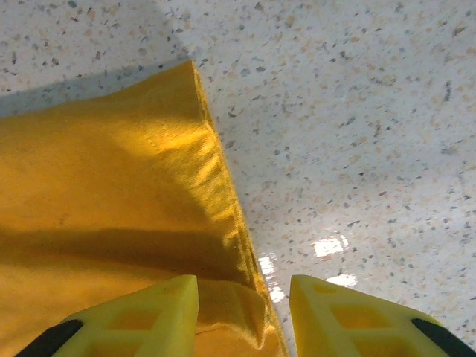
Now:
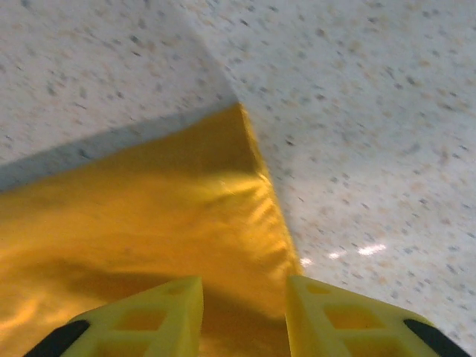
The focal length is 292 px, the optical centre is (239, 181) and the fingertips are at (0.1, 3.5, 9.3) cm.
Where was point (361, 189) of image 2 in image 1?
[302, 162]
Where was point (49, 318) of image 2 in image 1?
out of view
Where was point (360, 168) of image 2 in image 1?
[301, 141]
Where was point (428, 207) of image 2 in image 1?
[366, 180]
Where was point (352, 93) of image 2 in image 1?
[290, 65]
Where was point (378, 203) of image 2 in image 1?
[320, 176]
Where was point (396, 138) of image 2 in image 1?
[333, 111]
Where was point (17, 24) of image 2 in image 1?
out of view
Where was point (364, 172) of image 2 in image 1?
[305, 144]
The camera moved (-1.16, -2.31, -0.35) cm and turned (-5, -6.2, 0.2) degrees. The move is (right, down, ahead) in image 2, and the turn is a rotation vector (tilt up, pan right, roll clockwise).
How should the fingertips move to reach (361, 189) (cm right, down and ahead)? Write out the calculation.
In image 1: (302, 162)
Lens distortion: small
Without the rotation = (302, 162) rotated by (5, 6.2, -0.2) degrees = (337, 135)
Parallax in y = 135 - 189 = -54 px
Pixels from centre = 135 - 181 = -46 px
Depth = (focal length * move down - pixels from centre * move ahead) / parallax = (292 * (-2.31) - (-46) * (-0.35)) / (-54) = (-674.52 - 16.1) / (-54) = -690.62 / (-54) = 12.8 cm
Right of the camera = (x - centre x) * depth / focal length = (361 - 239) * 12.8 / 292 = 5.3 cm
Down from the camera = (y - centre y) * depth / focal length = (189 - 181) * 12.8 / 292 = 0.4 cm
From the fingertips = (right, down, depth) - fingertips = (5.3, 0.4, 12.8) - (0.1, 3.5, 9.3) = (5.2, -3.1, 3.5) cm
Between the fingers? no
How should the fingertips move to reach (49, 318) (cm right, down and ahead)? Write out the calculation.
In image 1: out of view, so can't triangulate
Depth by eye ≈ 16.2 cm
Right of the camera ≈ -10.7 cm
Down from the camera ≈ 7.7 cm
From the fingertips = (right, down, depth) - fingertips = (-10.7, 7.7, 16.2) - (0.1, 3.5, 9.3) = (-10.8, 4.2, 6.9) cm
Between the fingers? no
